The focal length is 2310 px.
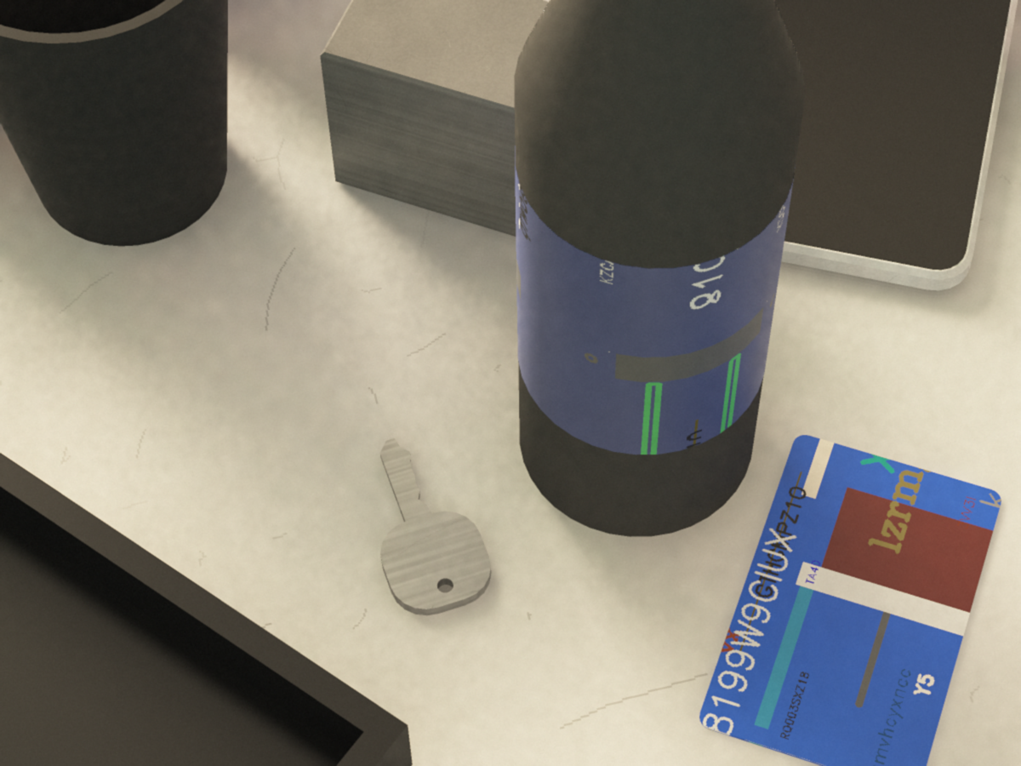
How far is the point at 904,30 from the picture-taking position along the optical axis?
0.653 meters

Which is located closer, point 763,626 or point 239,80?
point 763,626

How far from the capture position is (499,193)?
61.1cm

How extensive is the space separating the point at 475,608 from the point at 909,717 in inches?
4.23

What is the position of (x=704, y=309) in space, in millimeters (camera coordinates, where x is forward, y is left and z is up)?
(494, -42, 16)

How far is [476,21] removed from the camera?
0.596 metres

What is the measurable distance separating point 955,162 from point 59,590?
0.264m

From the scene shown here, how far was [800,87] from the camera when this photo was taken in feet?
1.541

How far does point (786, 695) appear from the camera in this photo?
21.68 inches

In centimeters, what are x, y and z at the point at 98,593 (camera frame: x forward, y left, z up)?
(56.5, 10.1, -5.2)

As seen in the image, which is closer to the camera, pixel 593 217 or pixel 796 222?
pixel 593 217

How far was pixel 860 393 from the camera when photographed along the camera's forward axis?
0.597 m

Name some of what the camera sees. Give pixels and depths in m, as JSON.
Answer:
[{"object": "key", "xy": [429, 547], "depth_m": 0.570}]

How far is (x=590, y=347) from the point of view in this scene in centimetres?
50.9

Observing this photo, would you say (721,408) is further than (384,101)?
No

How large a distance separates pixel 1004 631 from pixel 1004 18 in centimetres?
19.0

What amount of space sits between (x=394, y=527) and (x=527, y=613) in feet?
0.135

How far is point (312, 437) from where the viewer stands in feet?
1.943
